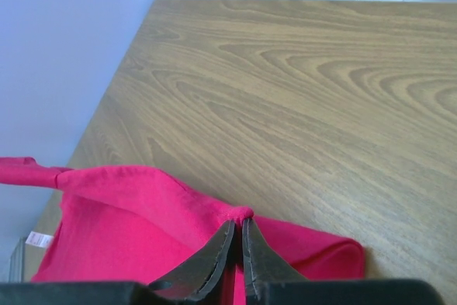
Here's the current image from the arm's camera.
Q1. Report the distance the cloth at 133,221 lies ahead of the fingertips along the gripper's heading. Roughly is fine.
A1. 14 centimetres

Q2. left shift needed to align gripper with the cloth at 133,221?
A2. yes

